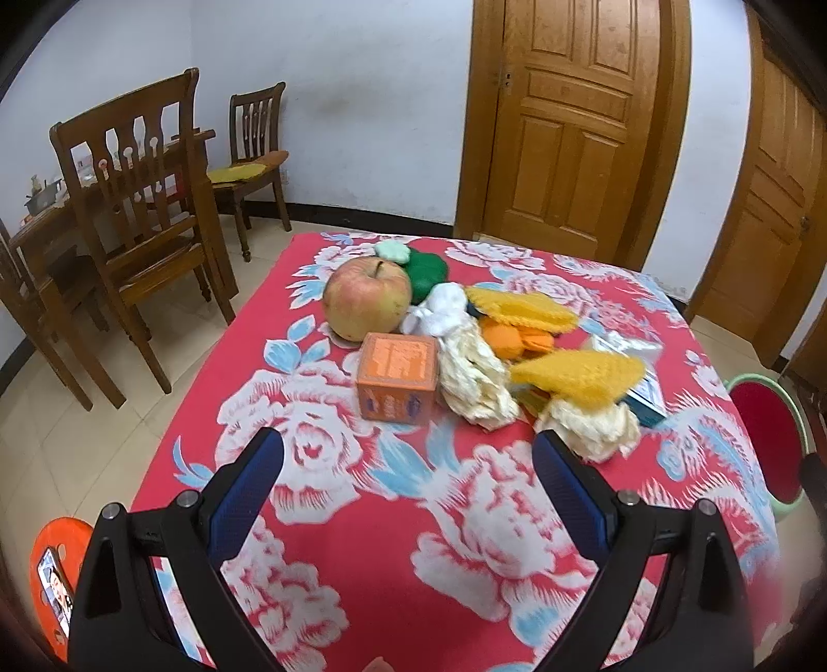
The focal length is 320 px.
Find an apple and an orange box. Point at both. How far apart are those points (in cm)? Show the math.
Apple: at (366, 295), depth ~ 23.2 cm
Orange box: at (397, 367), depth ~ 19.7 cm
Difference in the image plane ~ 5.6 cm
Depth difference = 23.2 - 19.7 = 3.5 cm
Total distance = sqrt(difference in the image plane**2 + depth difference**2) = sqrt(5.6**2 + 3.5**2) = 6.6 cm
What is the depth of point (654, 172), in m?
0.952
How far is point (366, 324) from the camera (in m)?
0.243
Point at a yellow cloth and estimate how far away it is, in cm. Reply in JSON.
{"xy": [590, 379], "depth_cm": 16.2}
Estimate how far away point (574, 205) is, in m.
1.397
